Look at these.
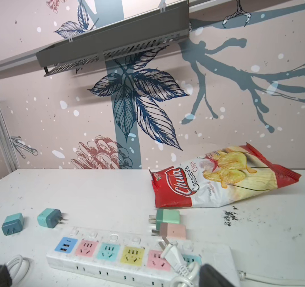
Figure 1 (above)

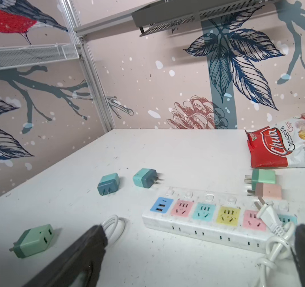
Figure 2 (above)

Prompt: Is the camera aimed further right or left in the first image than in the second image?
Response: Right

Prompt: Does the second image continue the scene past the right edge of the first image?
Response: No

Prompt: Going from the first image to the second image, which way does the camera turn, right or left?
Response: Left

